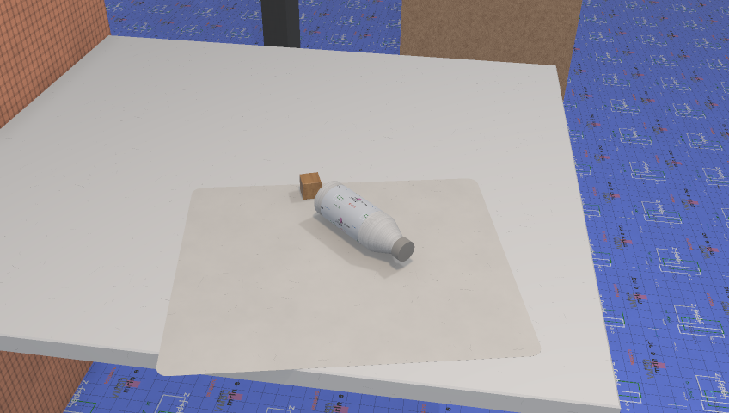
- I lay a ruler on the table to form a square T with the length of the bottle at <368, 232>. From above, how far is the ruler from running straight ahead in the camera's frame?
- 49°
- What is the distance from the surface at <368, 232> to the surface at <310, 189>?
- 6.4 inches
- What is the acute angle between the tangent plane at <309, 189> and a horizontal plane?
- 90°
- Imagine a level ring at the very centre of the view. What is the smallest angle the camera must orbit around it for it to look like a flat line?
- 35°
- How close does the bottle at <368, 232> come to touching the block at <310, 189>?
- 1.5 inches
